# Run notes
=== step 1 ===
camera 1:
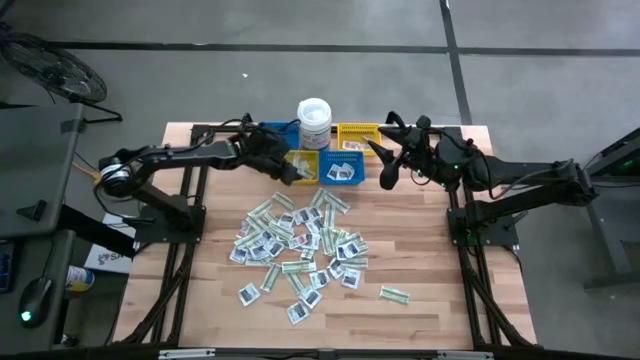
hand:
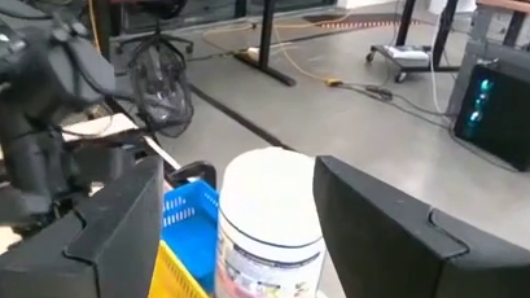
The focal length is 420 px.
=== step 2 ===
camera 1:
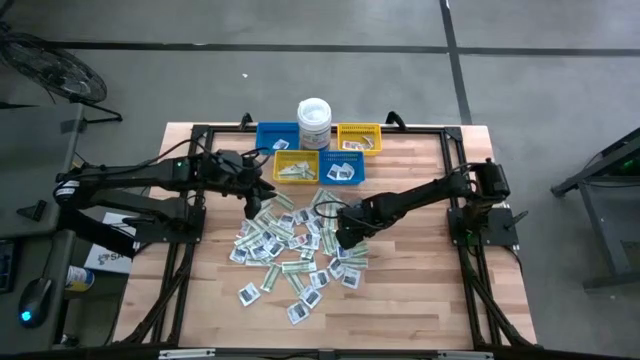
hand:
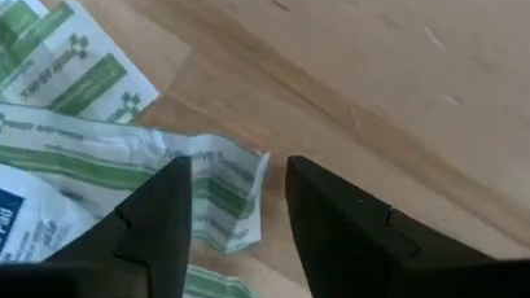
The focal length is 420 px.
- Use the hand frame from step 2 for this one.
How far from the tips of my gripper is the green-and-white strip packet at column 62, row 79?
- approximately 0.054 m
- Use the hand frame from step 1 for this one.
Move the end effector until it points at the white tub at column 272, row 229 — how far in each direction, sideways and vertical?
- right by 0.046 m and down by 0.171 m
